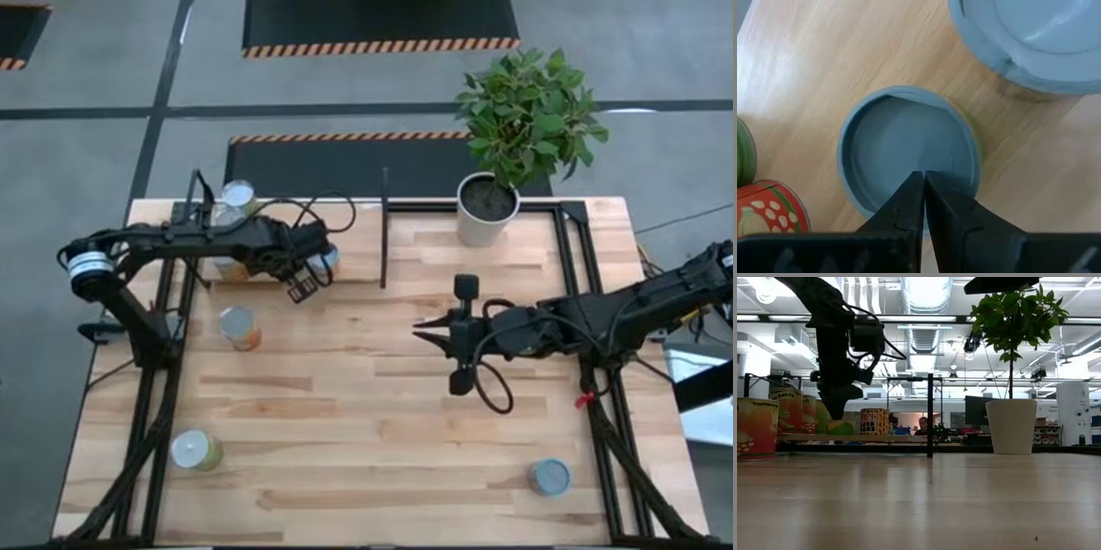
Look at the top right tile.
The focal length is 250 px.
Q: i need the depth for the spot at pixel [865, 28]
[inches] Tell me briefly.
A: I'd say 5.5 in.
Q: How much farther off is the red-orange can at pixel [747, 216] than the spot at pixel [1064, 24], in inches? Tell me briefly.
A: The gap is 2.6 in.
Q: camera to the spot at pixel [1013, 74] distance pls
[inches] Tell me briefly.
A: Roughly 2.7 in from the viewpoint.
